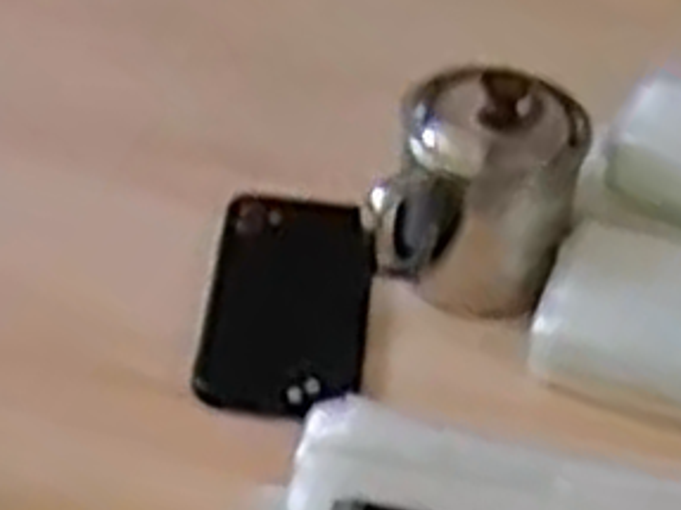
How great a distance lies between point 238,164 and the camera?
36.54 inches

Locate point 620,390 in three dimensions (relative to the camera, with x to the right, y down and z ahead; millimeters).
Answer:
(127, 61, 800)

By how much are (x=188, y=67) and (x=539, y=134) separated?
238 millimetres

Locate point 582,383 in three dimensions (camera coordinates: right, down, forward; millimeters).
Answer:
(110, 58, 803)

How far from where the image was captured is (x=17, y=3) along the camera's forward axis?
0.975m

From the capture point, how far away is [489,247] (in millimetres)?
840

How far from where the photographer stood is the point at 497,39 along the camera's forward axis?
1076mm

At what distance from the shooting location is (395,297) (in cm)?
84.7

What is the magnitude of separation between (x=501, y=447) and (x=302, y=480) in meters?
0.089

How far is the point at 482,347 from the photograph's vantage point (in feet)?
2.724

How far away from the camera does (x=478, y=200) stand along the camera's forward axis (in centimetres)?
83.6

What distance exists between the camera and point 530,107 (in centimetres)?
83.0

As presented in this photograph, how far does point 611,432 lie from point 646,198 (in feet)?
0.399

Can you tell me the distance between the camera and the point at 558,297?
2.703 feet

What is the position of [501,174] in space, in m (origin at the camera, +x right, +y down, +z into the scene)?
(0.076, -0.038, 0.834)

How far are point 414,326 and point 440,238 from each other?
0.047m

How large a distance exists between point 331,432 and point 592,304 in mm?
146
